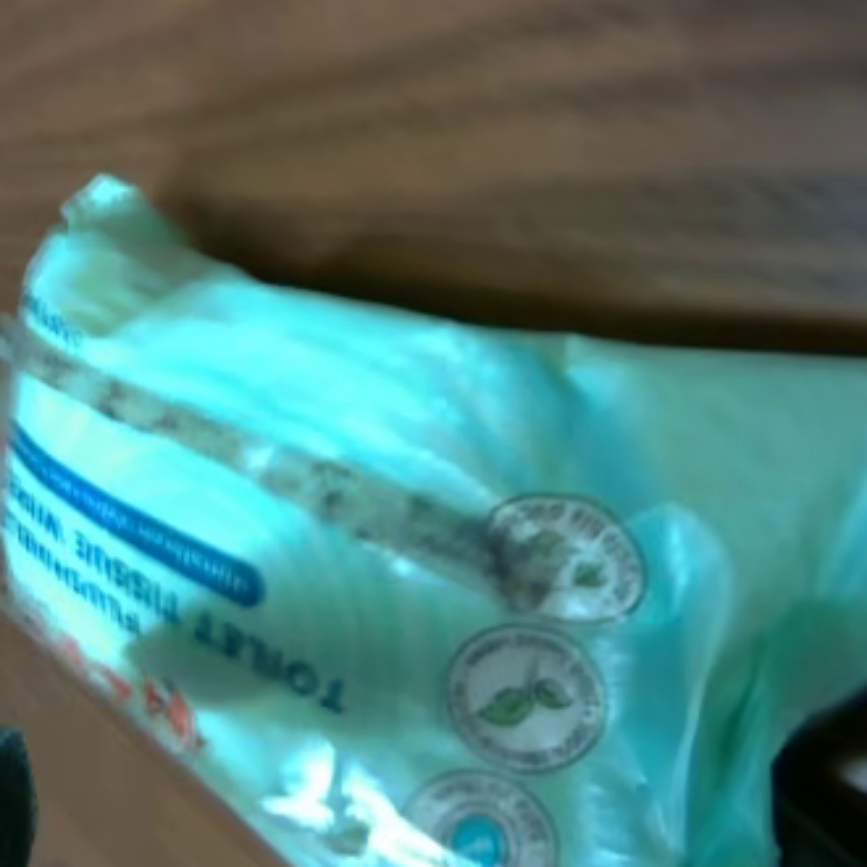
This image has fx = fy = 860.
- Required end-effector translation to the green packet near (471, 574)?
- 0.010 metres right, 0.034 metres up and 0.013 metres back in the hand's frame.
